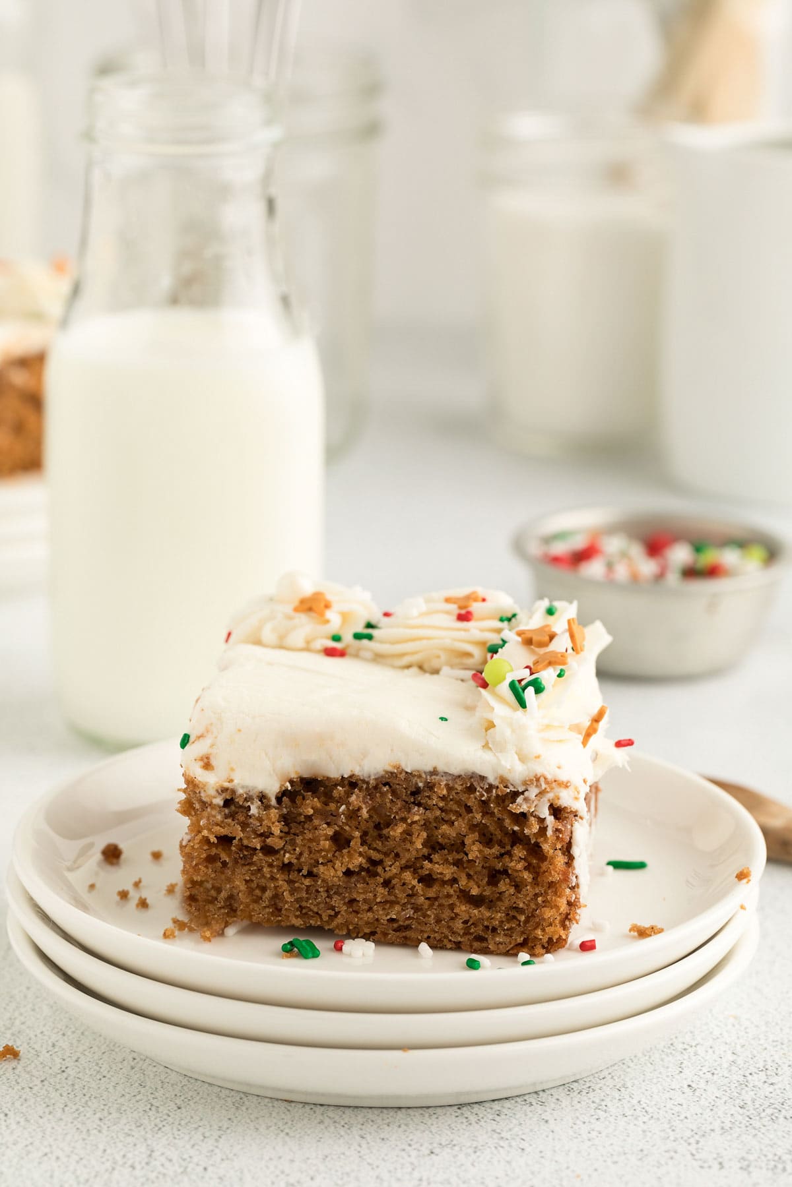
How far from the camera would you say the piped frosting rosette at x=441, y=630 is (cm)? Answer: About 52.2 cm
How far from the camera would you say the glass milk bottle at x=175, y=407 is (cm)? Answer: About 59.8 cm
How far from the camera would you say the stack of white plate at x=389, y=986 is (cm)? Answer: About 44.3 cm
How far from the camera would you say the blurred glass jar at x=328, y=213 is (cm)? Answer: About 86.6 cm
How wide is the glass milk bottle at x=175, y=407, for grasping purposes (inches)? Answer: About 2.7 in
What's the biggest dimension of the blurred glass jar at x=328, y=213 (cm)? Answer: About 14.4 cm
